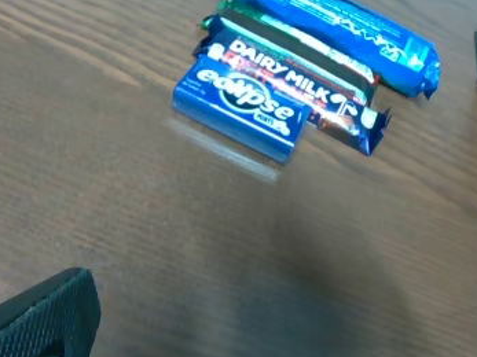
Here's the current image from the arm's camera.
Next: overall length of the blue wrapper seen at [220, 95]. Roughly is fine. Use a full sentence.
Based on the photo, the length of the blue wrapper seen at [220, 95] is estimated at 8 cm.
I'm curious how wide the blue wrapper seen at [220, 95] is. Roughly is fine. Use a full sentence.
The blue wrapper seen at [220, 95] has a width of 4 cm.
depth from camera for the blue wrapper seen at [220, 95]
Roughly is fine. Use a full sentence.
The blue wrapper seen at [220, 95] appears at a camera distance of 27 cm.
